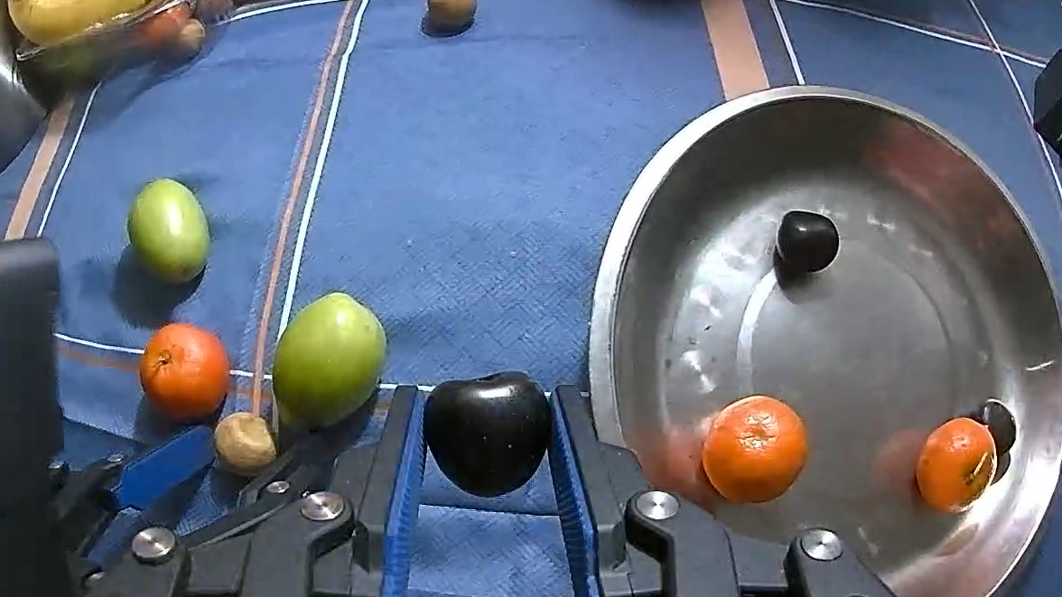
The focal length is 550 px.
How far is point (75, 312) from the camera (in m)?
0.236
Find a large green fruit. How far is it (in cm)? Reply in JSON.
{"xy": [330, 347], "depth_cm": 18.1}
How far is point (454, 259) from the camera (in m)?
0.221
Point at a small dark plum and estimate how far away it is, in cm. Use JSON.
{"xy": [806, 245], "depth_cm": 18.8}
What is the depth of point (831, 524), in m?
0.160
